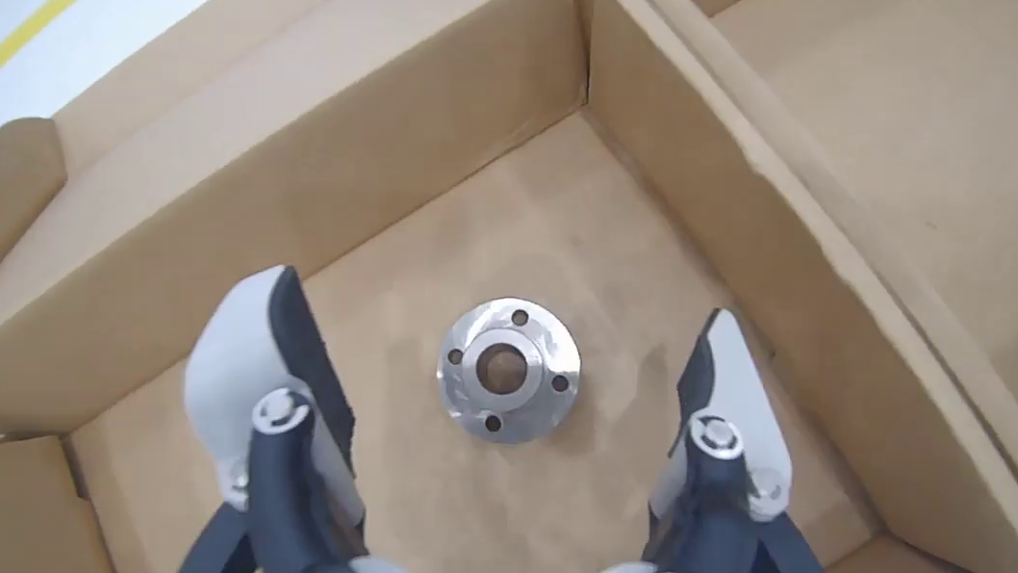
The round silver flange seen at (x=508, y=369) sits 0.175 meters from the camera.
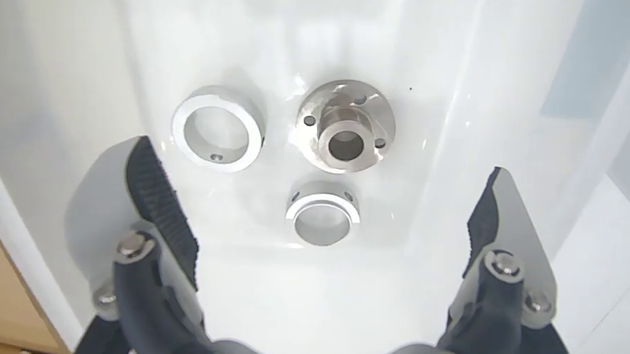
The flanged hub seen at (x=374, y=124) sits 0.176 meters from the camera.
